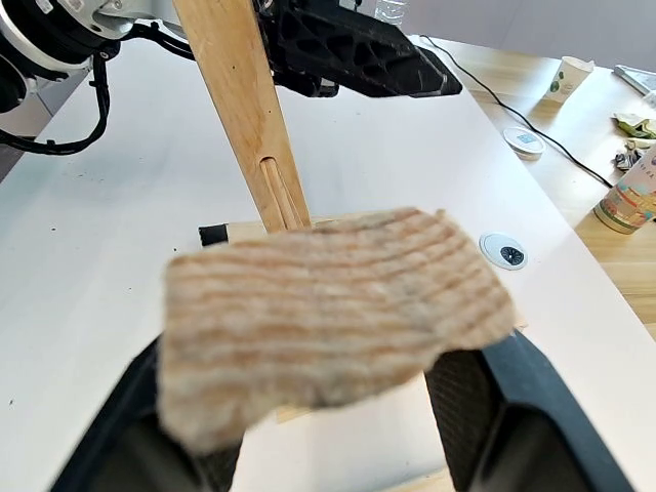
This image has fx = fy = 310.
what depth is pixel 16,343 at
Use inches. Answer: 9.6 inches
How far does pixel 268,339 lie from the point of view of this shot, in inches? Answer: 2.5 inches
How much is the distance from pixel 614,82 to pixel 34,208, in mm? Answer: 1323 millimetres
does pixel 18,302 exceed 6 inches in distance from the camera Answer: yes
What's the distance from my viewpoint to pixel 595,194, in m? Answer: 0.507 metres
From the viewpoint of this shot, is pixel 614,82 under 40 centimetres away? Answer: no
